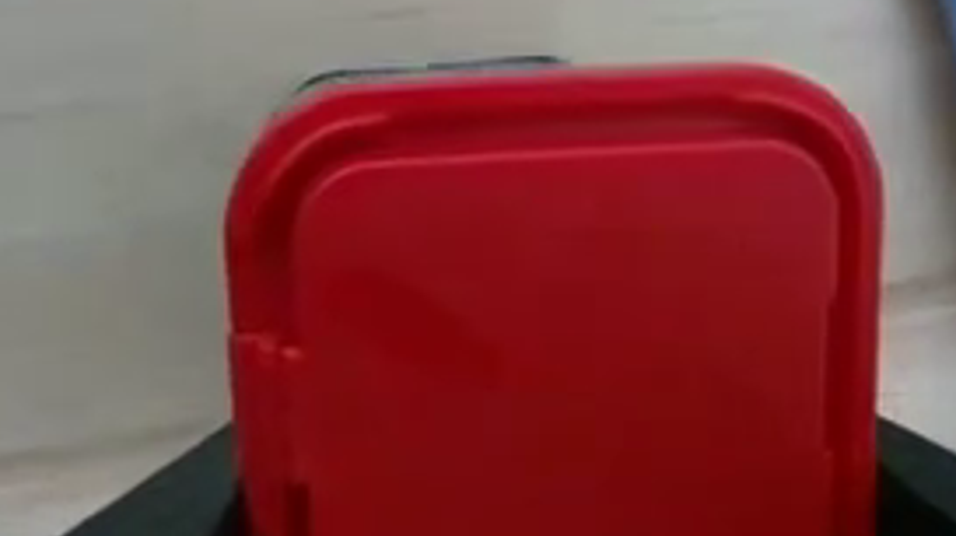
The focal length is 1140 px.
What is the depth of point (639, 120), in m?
0.078
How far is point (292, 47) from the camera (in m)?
0.158
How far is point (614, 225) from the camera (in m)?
0.077
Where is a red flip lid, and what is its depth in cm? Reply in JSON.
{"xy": [555, 253], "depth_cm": 7.7}
